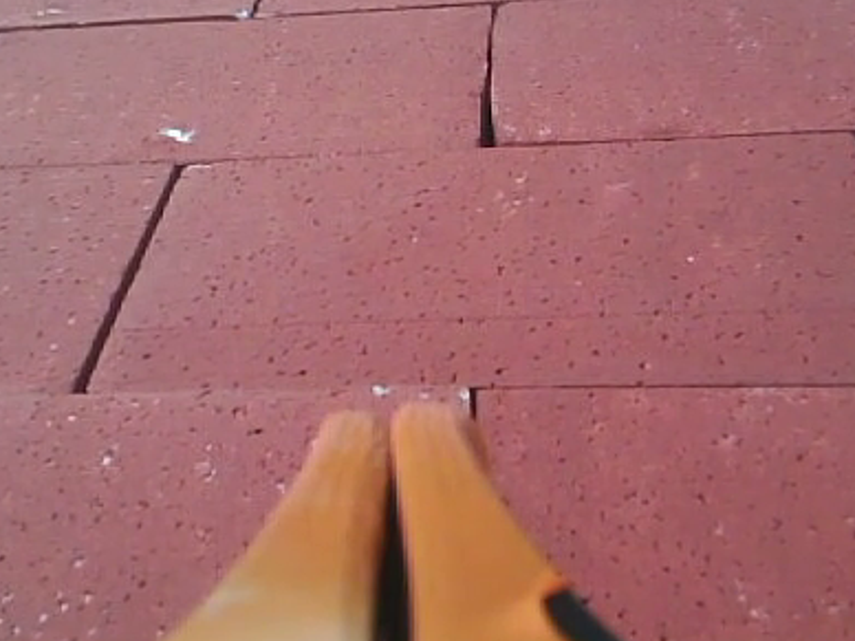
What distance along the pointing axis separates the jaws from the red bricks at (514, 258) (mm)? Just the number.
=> 206
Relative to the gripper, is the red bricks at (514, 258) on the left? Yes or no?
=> No.
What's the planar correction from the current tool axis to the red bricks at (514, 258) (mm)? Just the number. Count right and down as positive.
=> [38, 62]
